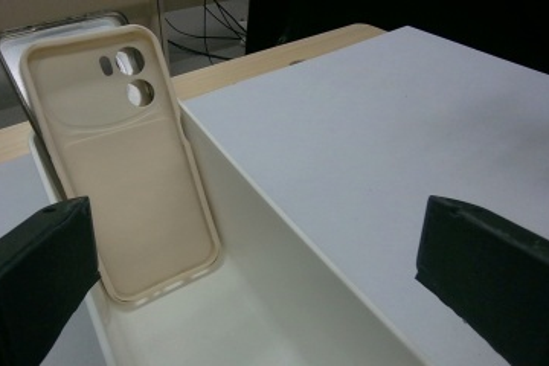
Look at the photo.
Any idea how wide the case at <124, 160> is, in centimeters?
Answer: 8.3 cm.
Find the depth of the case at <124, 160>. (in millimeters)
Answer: 215 mm.
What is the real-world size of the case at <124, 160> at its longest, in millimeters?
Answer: 173 mm.
